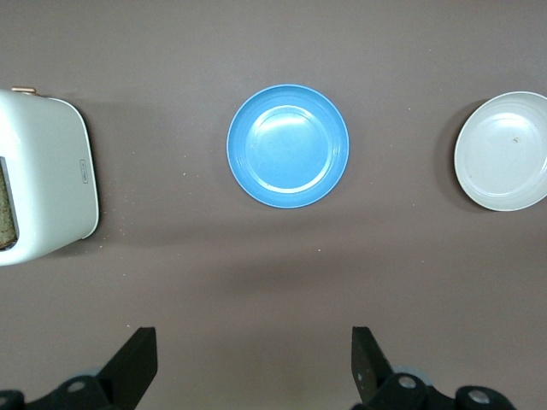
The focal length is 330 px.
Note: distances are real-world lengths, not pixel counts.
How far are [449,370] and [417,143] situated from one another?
1.476 ft

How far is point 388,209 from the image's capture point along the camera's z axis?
586 mm

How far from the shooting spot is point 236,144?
0.545 metres

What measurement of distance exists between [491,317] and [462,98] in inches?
16.29

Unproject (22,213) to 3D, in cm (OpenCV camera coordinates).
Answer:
(-31.6, 0.6, 40.9)

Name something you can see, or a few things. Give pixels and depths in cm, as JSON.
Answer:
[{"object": "toaster", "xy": [47, 188], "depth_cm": 43.2}, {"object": "beige plate", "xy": [502, 151], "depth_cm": 56.3}, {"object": "blue plate", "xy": [288, 145], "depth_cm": 55.5}]

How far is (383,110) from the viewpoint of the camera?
55.5cm

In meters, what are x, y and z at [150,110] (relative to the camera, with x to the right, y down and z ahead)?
(-0.207, -0.162, 0.545)

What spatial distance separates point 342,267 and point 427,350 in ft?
0.805

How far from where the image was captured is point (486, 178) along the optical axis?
0.570 metres

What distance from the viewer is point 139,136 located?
55.2cm

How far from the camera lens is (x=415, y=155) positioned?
0.569 metres

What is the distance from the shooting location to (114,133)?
0.550 metres

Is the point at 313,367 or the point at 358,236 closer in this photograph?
the point at 358,236

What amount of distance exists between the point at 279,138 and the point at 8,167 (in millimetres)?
371

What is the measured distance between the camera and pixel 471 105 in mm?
556

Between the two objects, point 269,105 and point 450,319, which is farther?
point 450,319

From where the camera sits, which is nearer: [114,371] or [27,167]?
[114,371]
